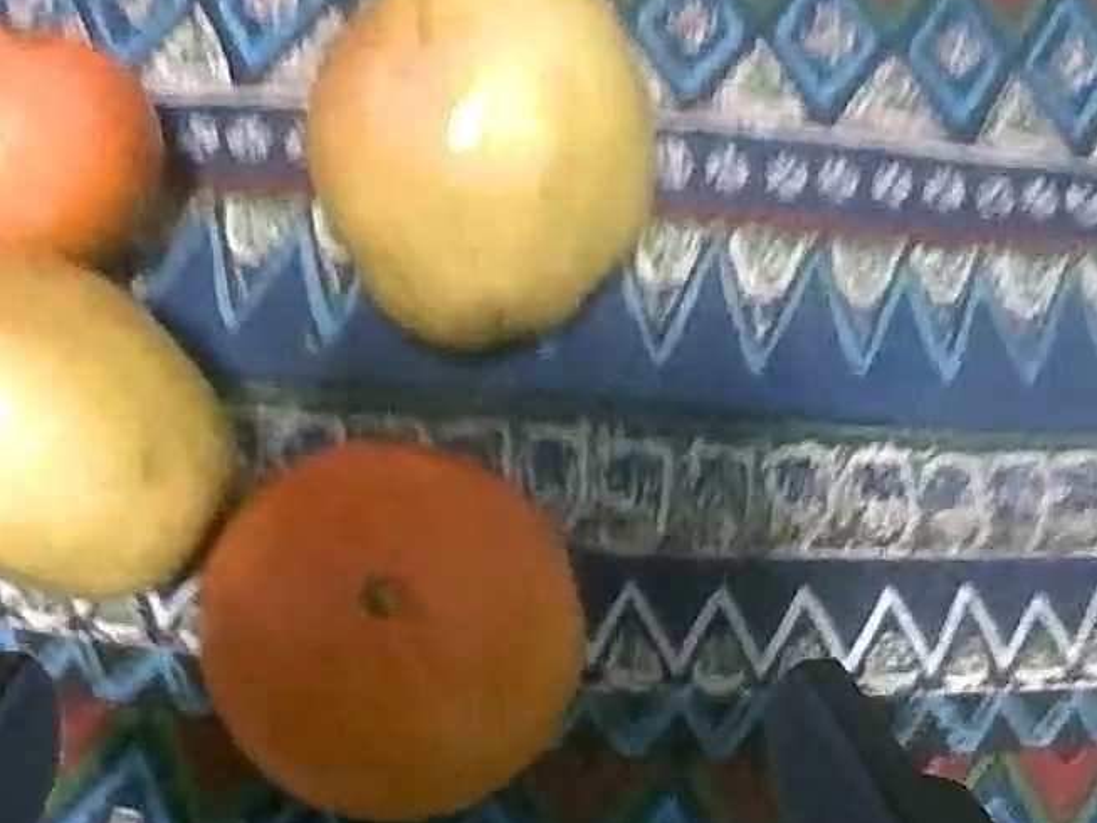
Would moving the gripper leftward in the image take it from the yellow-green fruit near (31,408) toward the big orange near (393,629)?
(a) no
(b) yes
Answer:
a
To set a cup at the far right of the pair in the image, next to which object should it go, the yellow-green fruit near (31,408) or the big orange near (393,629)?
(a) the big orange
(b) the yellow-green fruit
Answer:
a
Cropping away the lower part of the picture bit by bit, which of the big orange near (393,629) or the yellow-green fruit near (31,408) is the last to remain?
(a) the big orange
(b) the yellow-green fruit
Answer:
b
